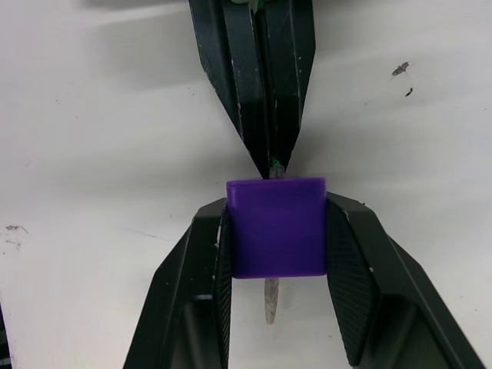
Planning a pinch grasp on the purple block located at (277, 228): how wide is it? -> roughly 2.6cm
